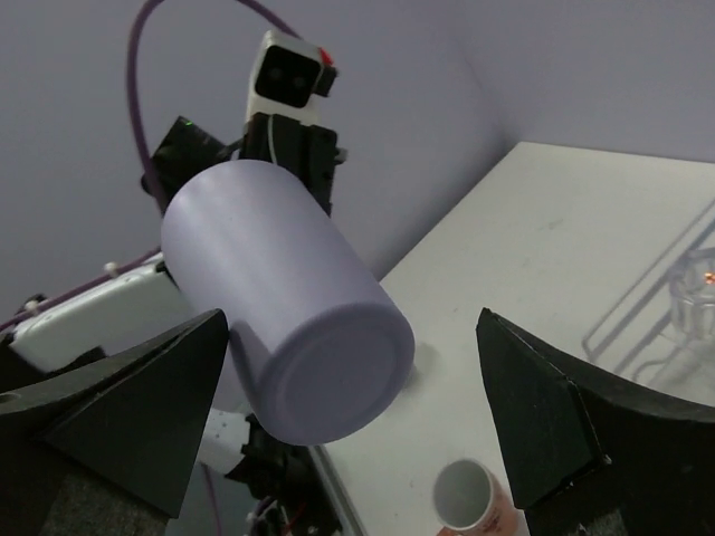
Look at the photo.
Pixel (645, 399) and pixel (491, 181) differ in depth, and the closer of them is pixel (645, 399).
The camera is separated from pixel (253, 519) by 680 mm.
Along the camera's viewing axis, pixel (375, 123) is 854 mm out.
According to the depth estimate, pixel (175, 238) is 193 mm from the camera.
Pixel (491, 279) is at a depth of 731 mm.
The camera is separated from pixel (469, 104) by 928 mm.
